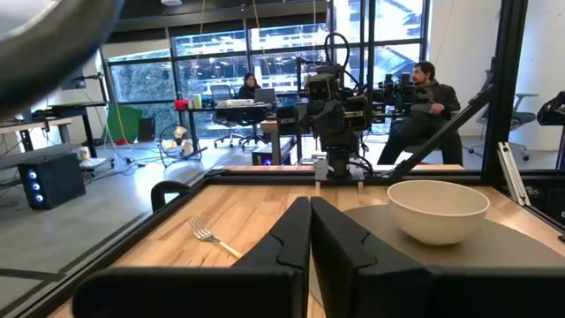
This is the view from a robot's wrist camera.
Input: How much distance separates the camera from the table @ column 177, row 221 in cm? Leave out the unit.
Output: 60
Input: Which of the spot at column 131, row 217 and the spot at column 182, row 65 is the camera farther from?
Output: spot at column 182, row 65
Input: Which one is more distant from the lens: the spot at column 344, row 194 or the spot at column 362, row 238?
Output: spot at column 344, row 194
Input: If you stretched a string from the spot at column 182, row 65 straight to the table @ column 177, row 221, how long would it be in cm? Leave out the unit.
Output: 483
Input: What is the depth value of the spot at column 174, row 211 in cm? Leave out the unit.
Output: 65
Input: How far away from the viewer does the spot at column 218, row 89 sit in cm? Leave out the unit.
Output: 447
